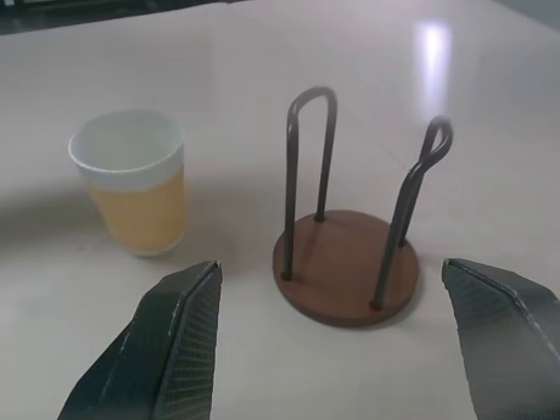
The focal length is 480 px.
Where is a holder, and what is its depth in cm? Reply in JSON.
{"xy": [343, 264], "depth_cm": 34.1}
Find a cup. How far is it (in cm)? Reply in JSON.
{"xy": [127, 179], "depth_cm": 29.7}
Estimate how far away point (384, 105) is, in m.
0.507
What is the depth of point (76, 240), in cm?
36.4
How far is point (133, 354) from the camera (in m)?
0.067
